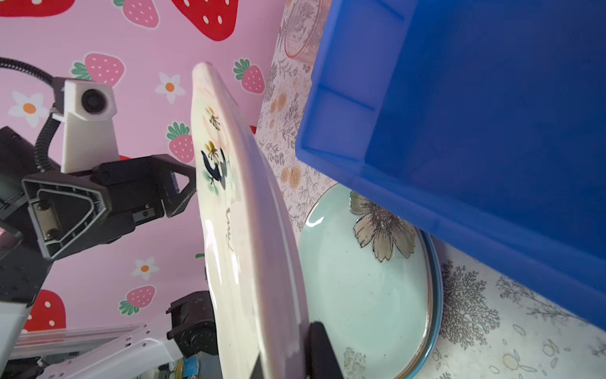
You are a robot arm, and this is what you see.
A string stretched from pixel x=307, y=259 to pixel x=515, y=203 would measure 24.0 cm.
The estimated distance from pixel x=535, y=219 to pixel x=54, y=42 is 76.3 cm.
For pixel x=408, y=116 versus pixel x=535, y=219, closer to the camera is pixel x=535, y=219.
The z-distance from the camera to pixel x=515, y=203 is 19.8 cm.
From the lens, pixel x=54, y=42 is about 49.6 cm away.
From pixel x=87, y=29 to pixel x=408, y=116 it is 62.8 cm.
The camera's distance to pixel x=87, y=29 is greater than its distance to pixel x=307, y=259 by 14.7 cm.
